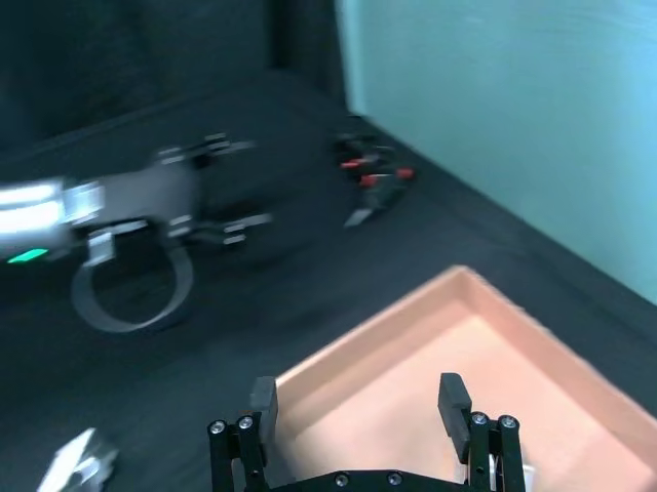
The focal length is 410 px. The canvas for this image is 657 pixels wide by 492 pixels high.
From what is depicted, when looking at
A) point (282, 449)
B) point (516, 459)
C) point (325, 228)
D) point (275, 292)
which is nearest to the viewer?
point (516, 459)

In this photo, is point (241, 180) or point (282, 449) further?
point (241, 180)

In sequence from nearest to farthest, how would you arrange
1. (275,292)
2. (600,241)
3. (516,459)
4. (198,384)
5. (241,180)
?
(516,459) → (198,384) → (275,292) → (241,180) → (600,241)

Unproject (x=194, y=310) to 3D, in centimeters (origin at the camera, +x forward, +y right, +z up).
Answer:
(38.6, -12.8, -6.1)

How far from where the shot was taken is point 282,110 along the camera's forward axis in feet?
2.03

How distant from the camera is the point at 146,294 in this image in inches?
15.78

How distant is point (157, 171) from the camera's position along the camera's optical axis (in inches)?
12.98

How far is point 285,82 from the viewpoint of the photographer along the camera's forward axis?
68.1 cm

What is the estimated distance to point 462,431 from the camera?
13.5 cm

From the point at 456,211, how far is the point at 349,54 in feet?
2.09

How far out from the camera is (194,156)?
34.8 cm

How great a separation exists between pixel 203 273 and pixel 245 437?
30.6 cm

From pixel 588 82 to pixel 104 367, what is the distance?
688 millimetres

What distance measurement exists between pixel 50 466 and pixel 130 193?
21.1 centimetres

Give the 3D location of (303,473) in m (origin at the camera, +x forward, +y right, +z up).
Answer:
(0.289, -0.018, -0.163)

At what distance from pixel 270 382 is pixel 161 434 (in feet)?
0.68

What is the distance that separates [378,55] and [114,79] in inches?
21.52

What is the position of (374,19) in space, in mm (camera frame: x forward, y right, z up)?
(863, 99, 489)

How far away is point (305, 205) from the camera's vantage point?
0.48 m

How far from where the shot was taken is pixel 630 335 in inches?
13.82

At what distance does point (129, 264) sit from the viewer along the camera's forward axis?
0.43m

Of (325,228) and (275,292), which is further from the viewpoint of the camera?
(325,228)

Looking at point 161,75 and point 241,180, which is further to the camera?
point 161,75
